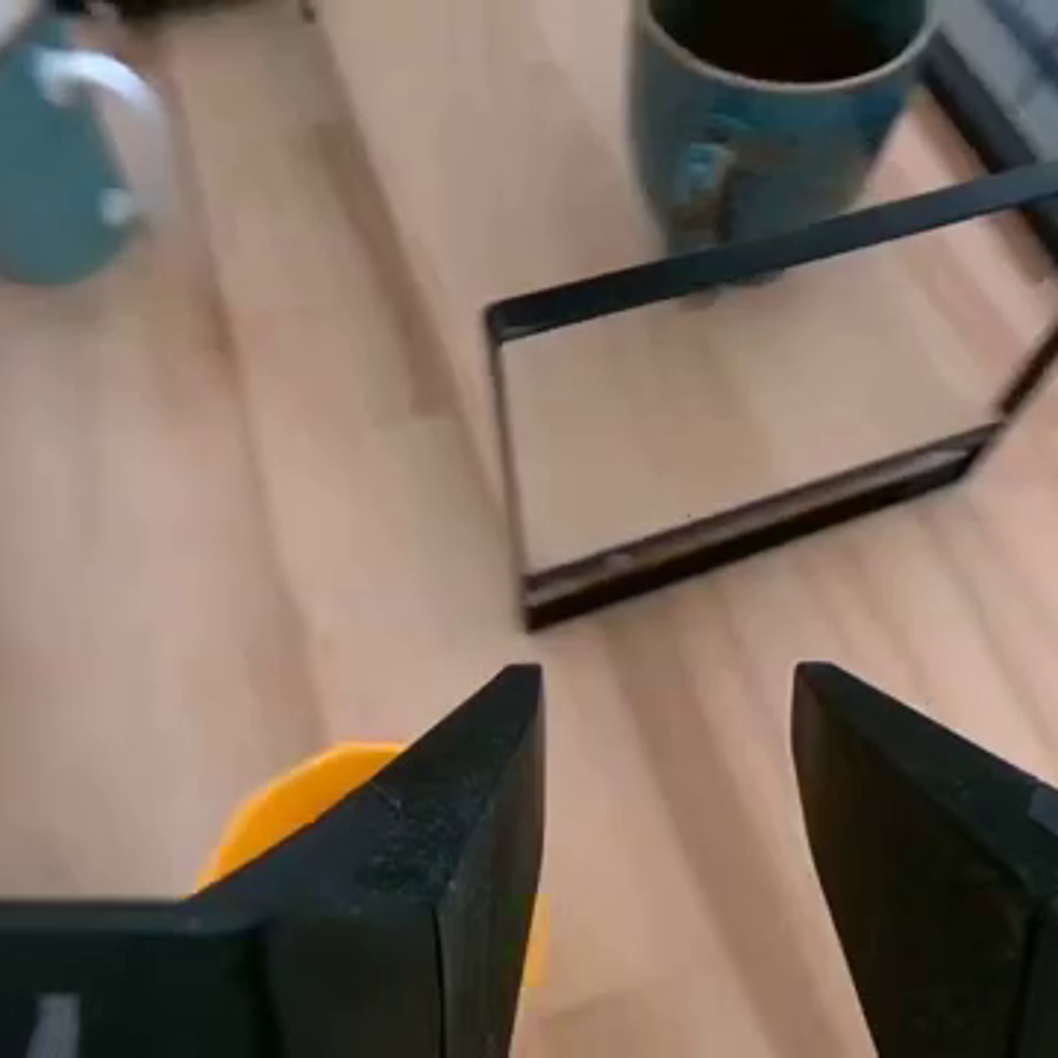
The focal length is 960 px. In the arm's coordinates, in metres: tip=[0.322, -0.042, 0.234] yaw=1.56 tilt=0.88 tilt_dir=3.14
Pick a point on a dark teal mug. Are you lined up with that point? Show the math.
Dark teal mug: at (756, 174)
Where the gripper would land if it went straight down: (632, 951)
Offset right in the picture ~ 0.043 m
Offset up in the picture ~ 0.222 m
Picture right, in the arm's axes = (cos(yaw), sin(yaw)) = (cos(1.56), sin(1.56)) = (0.011, 1.000)
Picture up, in the arm's axes = (-sin(yaw), cos(yaw)) = (-1.000, 0.011)
Move = offset right * picture right + offset up * picture up = 0.043 * (0.011, 1.000) + 0.222 * (-1.000, 0.011) = (-0.222, 0.045) m
New position = tip + move = (0.322, -0.042) + (-0.222, 0.045) = (0.100, 0.003) m
Distance to move = sqrt((-0.222)**2 + 0.045**2) = 0.227 m
Lined up (within 0.02 m)? 0.227 >= 0.02, so no
